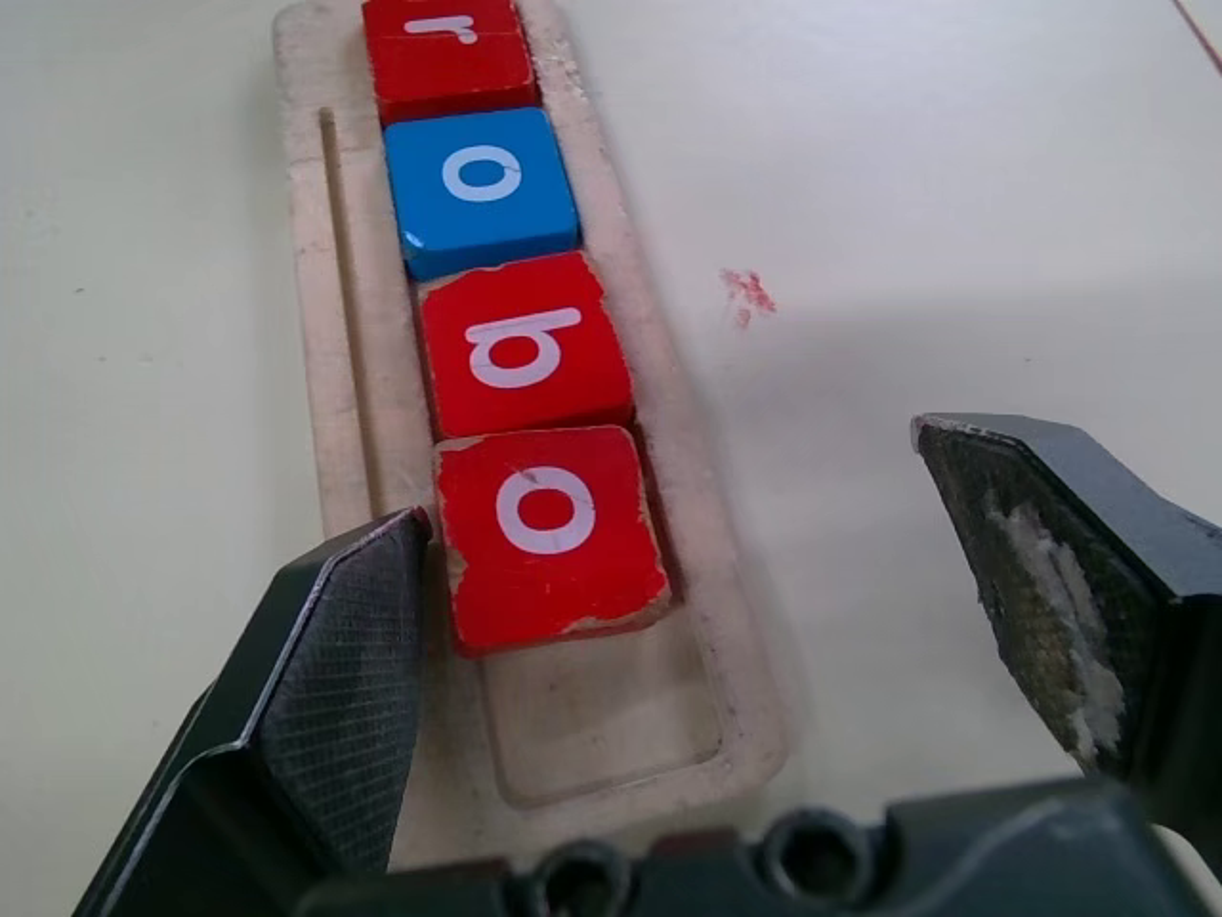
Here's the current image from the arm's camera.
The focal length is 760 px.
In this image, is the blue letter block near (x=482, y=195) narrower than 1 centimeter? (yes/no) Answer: no
